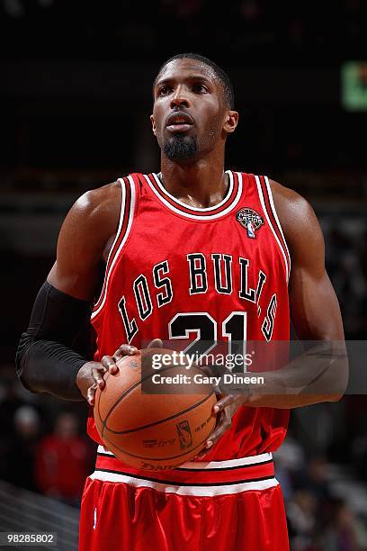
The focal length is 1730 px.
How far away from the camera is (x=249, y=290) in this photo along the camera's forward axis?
5.95 m

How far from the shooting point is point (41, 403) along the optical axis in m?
21.5

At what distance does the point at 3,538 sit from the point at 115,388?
262cm

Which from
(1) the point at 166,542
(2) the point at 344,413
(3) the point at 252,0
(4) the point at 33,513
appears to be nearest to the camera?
(1) the point at 166,542

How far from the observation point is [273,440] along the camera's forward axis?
6.12m

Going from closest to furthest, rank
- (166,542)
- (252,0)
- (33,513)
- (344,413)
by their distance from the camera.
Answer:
(166,542), (33,513), (344,413), (252,0)

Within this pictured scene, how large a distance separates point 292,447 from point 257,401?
16573mm

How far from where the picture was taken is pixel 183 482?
5801 millimetres

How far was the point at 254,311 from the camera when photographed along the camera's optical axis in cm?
596

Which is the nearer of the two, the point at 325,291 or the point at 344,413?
the point at 325,291

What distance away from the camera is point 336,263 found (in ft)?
78.3

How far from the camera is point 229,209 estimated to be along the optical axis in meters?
6.27

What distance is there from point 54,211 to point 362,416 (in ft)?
25.8

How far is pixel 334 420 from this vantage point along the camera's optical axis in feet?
79.4

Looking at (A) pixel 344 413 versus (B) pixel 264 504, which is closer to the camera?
(B) pixel 264 504

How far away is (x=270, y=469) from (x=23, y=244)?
73.9ft

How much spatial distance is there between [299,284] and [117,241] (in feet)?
2.28

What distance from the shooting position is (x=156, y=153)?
35.6 meters

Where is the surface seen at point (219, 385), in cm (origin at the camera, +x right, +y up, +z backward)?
(11, -33, -525)

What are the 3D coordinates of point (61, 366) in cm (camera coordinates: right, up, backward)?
(-41, -31, -583)

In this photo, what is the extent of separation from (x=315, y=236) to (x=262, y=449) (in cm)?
80

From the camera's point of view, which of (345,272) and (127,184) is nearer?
(127,184)

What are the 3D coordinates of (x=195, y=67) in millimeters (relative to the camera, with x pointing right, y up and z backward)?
(44, 763, -6344)
